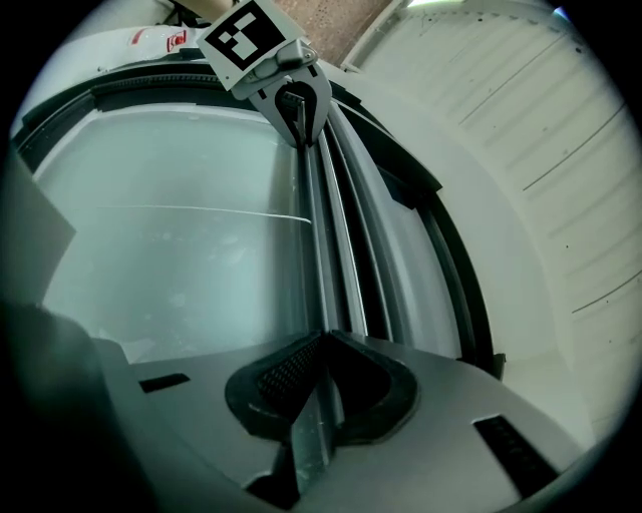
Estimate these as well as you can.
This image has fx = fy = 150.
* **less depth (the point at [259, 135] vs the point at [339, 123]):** the point at [339, 123]
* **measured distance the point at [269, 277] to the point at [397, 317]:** 13.9 cm
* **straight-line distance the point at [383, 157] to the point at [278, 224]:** 54.8 cm
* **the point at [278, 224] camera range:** 20.5 cm
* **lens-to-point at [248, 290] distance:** 15.3 cm
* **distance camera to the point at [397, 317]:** 10.4 cm
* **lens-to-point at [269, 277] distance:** 17.0 cm
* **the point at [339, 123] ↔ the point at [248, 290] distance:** 28.8 cm
